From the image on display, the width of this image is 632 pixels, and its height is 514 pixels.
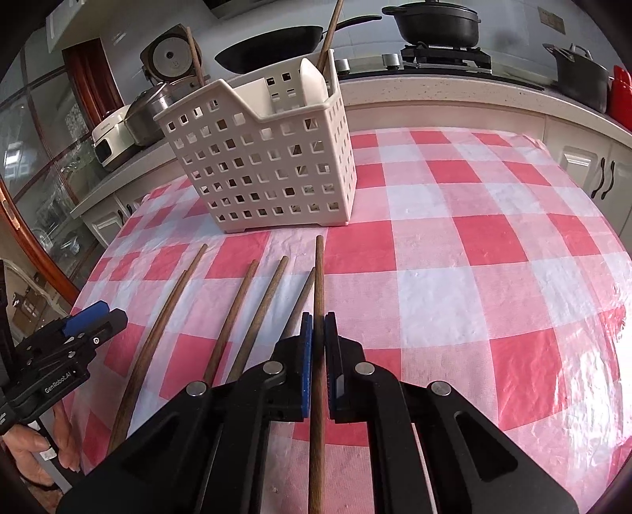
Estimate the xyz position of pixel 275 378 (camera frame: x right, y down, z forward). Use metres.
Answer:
(-0.014, 0.038, 0.073)

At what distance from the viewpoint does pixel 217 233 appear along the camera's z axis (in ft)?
0.850

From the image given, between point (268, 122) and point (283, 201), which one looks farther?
point (283, 201)

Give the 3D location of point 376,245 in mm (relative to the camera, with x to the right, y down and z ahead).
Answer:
(46, -12, 188)

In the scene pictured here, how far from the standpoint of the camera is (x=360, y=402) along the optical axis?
65 mm

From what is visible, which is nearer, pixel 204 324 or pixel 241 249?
pixel 204 324

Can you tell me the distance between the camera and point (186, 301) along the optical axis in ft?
0.648

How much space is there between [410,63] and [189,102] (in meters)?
0.602

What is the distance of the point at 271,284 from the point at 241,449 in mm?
142

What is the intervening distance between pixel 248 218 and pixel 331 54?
17.2 cm

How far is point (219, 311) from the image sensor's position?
0.180 meters

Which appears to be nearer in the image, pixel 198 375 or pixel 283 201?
pixel 198 375

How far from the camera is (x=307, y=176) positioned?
179mm

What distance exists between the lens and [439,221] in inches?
7.43

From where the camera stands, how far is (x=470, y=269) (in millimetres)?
150

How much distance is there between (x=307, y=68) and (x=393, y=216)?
0.140 meters

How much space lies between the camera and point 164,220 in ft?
1.105

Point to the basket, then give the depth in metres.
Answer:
[268, 166], 0.178 metres
